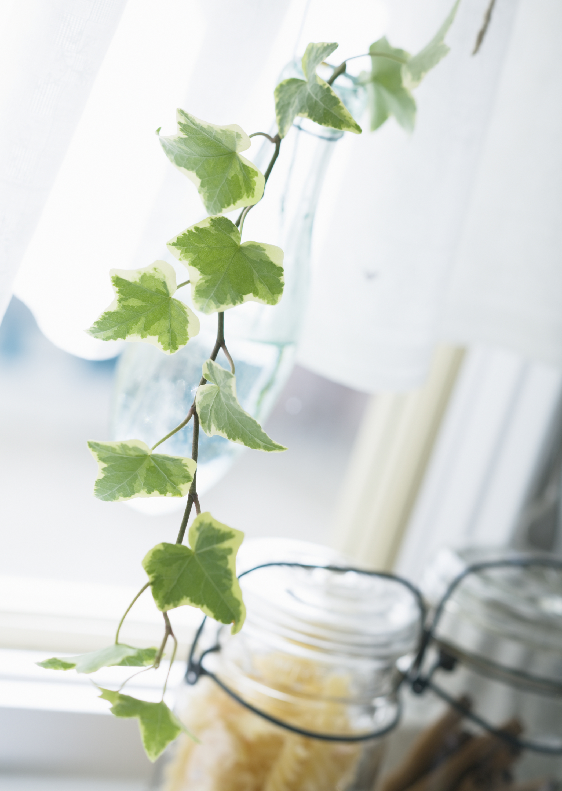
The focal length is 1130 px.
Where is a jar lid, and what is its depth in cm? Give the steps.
Location: (326, 603)
Opposite edges: (239, 570), (418, 637)
Size in pixels = √((418 - 239)² + (637 - 570)²) = 191 px
Physical size ≈ 10.7 cm
Depth = focal length × physical size / size in pixels = 1130 × 10.7 / 191 = 63.3 cm
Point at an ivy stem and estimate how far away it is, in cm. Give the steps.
Location: (195, 440)
Opposite edges: (180, 542), (223, 312)
Size in pixels = √((223 - 180)² + (542 - 312)²) = 234 px
Physical size ≈ 9.2 cm
Depth = focal length × physical size / size in pixels = 1130 × 9.2 / 234 = 44.4 cm
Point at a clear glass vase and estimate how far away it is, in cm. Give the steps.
Location: (244, 326)
Opposite edges: (136, 506), (354, 85)
Size in pixels = √((354 - 136)² + (506 - 85)²) = 474 px
Physical size ≈ 22.9 cm
Depth = focal length × physical size / size in pixels = 1130 × 22.9 / 474 = 54.6 cm
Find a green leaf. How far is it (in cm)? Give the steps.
Location: (199, 573)
Opposite edges: (177, 544), (241, 628)
Size in pixels = √((241 - 177)² + (628 - 544)²) = 106 px
Physical size ≈ 4.0 cm
Depth = focal length × physical size / size in pixels = 1130 × 4.0 / 106 = 42.6 cm
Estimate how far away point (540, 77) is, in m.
0.629
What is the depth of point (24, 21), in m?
0.453
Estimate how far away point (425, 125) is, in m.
0.580
